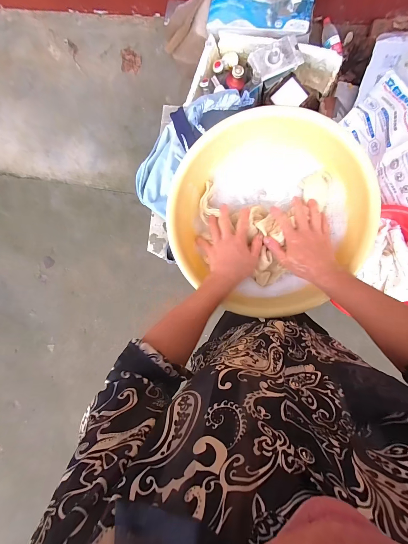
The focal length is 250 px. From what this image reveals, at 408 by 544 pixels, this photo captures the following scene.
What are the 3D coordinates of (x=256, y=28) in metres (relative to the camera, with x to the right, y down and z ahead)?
(0.226, -1.057, 1.080)

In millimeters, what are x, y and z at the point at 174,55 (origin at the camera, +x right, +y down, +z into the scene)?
(-170, -1226, 1412)

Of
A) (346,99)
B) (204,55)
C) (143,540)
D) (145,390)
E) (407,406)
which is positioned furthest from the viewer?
(346,99)

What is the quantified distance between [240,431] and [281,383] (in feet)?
0.297

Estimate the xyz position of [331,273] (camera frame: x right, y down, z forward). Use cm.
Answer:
(22.0, 0.3, 42.8)

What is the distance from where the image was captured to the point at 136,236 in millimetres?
1455

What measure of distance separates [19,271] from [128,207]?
31.35 inches

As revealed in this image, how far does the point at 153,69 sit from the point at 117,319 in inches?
59.25

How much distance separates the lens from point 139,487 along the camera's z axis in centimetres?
17.6

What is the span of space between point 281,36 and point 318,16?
17.01 inches

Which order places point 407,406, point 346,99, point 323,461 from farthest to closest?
1. point 346,99
2. point 407,406
3. point 323,461

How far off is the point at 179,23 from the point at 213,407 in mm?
1790

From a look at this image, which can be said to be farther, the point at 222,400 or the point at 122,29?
the point at 122,29

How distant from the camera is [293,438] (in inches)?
8.39

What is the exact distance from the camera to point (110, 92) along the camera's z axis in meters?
1.519

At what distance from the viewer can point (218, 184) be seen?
0.561 meters

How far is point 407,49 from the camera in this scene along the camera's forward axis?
3.687ft

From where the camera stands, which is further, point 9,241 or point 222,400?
point 9,241

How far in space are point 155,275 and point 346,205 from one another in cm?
112.7

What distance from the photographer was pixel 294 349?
35.5cm

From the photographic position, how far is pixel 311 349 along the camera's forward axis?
36.2cm

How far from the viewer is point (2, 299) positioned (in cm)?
152.8

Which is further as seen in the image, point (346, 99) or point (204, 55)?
point (346, 99)
